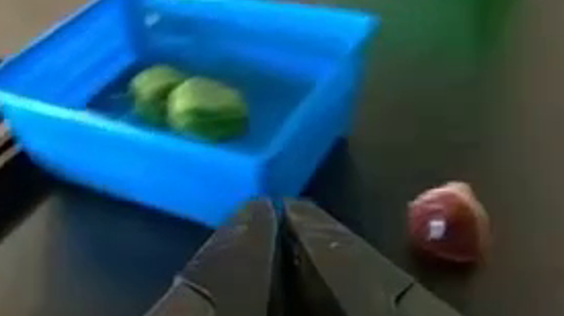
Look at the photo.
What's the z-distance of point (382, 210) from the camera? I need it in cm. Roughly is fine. 29 cm.
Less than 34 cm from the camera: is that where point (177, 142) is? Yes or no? Yes.
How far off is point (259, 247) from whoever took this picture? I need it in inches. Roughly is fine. 3 in.
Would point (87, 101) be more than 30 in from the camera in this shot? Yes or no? No.
